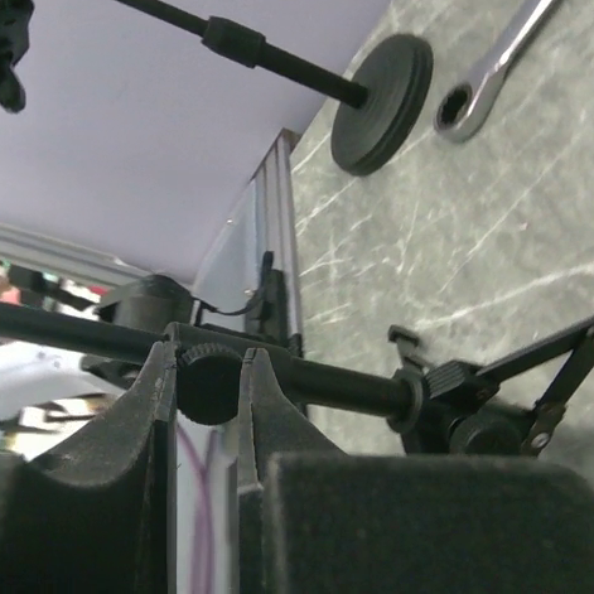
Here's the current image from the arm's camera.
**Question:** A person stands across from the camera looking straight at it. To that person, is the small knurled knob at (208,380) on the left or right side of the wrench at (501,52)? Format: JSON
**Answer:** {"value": "right"}

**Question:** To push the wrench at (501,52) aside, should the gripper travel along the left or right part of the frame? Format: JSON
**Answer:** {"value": "right"}

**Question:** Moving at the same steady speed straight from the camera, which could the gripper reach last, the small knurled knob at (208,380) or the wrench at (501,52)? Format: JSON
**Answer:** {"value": "the wrench"}

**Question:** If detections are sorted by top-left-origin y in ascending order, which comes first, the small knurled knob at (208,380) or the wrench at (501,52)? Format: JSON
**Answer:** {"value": "the wrench"}

